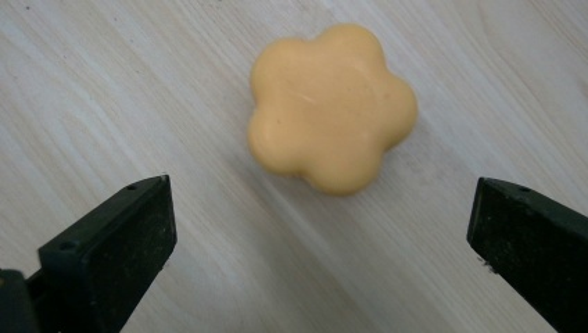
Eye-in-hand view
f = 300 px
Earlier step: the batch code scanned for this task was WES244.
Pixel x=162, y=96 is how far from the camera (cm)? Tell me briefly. By my estimate, pixel x=162, y=96 is 14.0 centimeters from the camera.
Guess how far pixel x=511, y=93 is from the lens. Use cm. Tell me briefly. The range from the camera to pixel x=511, y=93 is 14.4 centimeters.
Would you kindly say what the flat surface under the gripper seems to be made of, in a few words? Light wood or wood-effect laminate
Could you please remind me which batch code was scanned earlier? The batch code scanned earlier was WES244.
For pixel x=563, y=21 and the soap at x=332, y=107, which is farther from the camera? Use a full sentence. Between pixel x=563, y=21 and the soap at x=332, y=107, the object deeper in the scene is pixel x=563, y=21.
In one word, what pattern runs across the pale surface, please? Woodgrain
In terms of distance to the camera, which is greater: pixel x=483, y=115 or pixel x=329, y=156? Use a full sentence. Between pixel x=483, y=115 and pixel x=329, y=156, the more distant from the lens is pixel x=483, y=115.
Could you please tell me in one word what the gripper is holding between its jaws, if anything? Nothing
